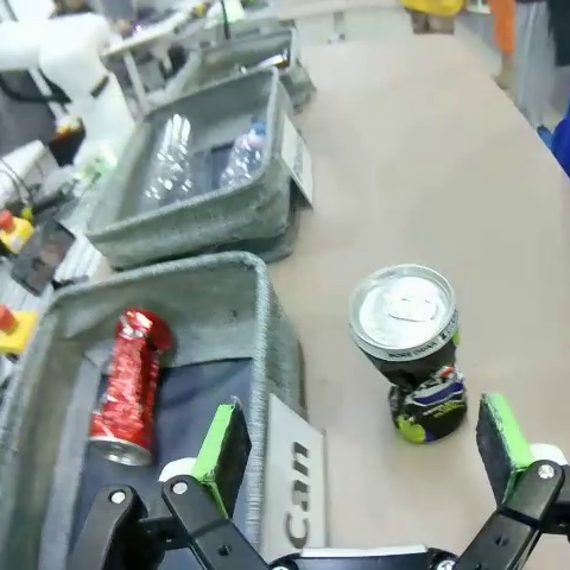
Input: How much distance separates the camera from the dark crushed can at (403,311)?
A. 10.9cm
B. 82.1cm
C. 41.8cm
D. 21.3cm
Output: D
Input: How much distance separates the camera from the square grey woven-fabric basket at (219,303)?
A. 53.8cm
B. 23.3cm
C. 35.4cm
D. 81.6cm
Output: C
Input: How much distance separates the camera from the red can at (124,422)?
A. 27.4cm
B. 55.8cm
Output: A
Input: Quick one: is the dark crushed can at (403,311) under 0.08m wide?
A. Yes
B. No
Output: A
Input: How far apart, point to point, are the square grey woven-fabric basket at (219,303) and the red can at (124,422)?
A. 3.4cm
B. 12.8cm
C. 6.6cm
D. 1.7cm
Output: B
